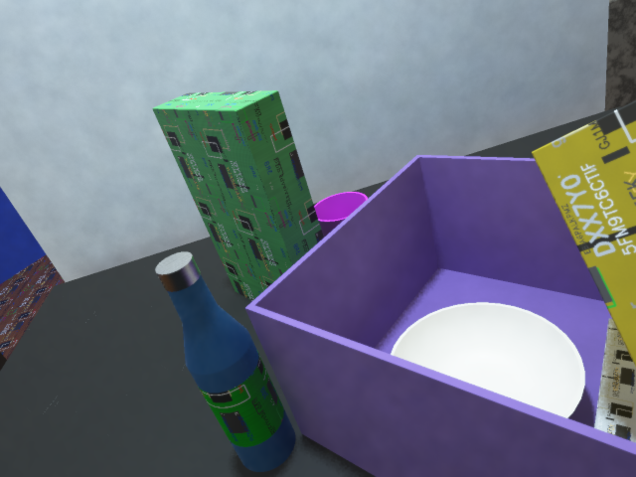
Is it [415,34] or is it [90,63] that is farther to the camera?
[415,34]

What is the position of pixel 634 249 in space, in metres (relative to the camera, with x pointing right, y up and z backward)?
(0.167, -0.006, -0.244)

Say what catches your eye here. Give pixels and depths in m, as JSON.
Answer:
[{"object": "box", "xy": [243, 181], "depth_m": 0.511}, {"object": "bottle", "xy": [228, 369], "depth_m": 0.384}]

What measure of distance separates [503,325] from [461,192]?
0.162m

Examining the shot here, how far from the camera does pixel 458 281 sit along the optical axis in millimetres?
605

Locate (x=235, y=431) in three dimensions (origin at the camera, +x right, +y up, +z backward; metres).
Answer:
(-0.075, -0.175, -0.421)

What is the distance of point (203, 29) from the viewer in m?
0.808

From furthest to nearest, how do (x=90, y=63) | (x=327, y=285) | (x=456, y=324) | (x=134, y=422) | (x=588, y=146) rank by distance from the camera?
(x=90, y=63), (x=134, y=422), (x=456, y=324), (x=327, y=285), (x=588, y=146)

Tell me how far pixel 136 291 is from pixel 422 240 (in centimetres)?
51.6

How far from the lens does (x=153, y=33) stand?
0.800 meters

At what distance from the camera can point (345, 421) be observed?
0.392 m

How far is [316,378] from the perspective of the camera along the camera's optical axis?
0.380 meters

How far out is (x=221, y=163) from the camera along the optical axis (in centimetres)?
52.8

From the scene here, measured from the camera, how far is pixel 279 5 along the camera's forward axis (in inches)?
31.82

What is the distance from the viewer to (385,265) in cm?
53.7

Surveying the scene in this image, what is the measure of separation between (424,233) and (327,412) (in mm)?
281

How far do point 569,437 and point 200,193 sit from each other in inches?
19.98

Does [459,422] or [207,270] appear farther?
[207,270]
